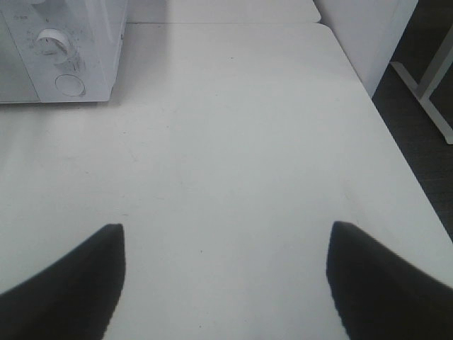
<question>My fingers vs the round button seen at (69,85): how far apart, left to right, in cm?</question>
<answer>left 20 cm</answer>
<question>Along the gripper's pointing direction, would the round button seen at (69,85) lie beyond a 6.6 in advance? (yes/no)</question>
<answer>yes</answer>
